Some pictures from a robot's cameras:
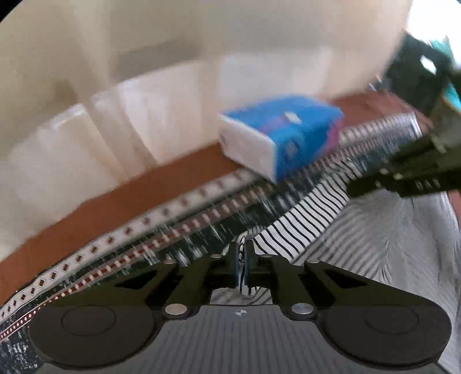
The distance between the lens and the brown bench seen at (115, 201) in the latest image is 21.6 centimeters.
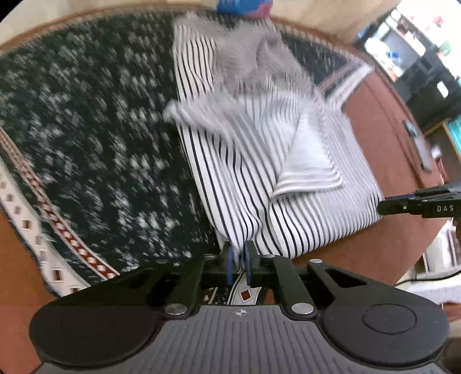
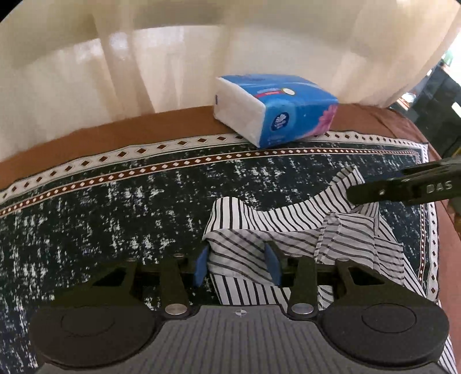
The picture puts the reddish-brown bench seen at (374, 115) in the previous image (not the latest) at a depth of 33.9 centimeters.
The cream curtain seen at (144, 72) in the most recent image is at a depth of 18.2 centimeters.
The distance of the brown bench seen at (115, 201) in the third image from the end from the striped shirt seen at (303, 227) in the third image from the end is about 20.4 centimeters.
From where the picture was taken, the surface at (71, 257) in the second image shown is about 12.1 centimeters away.
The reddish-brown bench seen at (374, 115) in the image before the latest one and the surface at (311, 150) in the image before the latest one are 26.0 centimeters apart.
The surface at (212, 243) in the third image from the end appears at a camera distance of 19.2 centimeters.
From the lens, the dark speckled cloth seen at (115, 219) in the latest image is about 15.4 centimeters away.
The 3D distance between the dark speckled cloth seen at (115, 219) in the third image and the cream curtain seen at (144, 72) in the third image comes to 15.3 centimeters.
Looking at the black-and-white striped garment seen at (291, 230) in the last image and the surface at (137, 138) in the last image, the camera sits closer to the black-and-white striped garment seen at (291, 230) in the last image.
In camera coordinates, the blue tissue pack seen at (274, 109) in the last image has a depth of 19.3 centimeters.
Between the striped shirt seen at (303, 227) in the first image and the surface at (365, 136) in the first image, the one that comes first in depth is the striped shirt seen at (303, 227) in the first image.
